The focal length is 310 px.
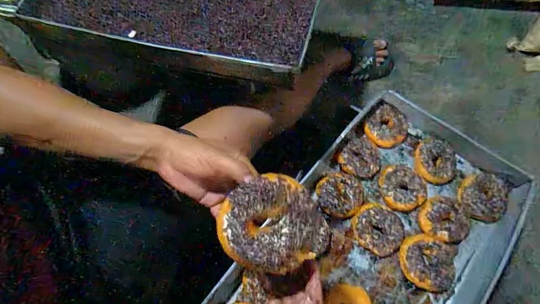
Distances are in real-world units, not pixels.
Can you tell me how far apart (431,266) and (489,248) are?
0.449 ft

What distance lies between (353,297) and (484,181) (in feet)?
1.22

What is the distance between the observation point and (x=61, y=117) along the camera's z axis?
0.35 meters

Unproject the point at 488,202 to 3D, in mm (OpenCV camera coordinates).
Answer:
(451, 105, 649)

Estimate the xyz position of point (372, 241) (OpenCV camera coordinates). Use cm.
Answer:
(20.6, 17.9, 63.2)

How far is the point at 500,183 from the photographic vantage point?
2.133 feet

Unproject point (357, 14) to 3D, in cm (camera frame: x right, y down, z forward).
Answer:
(31.1, -48.8, 111.2)

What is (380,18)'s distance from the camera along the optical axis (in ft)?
3.56

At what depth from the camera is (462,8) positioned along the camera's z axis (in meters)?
1.03

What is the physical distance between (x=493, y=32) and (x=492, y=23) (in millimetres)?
28

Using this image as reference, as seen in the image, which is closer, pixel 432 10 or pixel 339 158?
pixel 339 158

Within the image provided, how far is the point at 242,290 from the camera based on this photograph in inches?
24.41

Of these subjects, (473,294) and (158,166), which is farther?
(473,294)

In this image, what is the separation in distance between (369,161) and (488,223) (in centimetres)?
26.7

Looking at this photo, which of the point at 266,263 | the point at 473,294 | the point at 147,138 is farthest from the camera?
the point at 473,294

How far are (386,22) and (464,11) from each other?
0.24 meters

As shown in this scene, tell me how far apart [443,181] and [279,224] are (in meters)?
0.50

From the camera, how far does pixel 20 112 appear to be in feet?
1.11

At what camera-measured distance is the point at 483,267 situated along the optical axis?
62.4cm

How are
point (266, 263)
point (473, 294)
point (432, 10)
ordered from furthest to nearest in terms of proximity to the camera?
point (432, 10) → point (473, 294) → point (266, 263)

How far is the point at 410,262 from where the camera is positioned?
24.09 inches

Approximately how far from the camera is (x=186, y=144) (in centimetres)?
35.5

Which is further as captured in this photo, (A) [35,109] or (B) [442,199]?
(B) [442,199]
